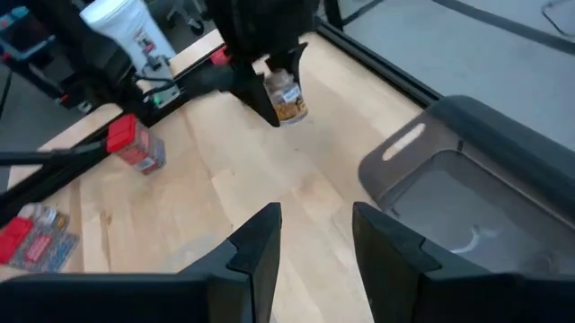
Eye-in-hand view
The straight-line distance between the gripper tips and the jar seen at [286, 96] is 240 mm.
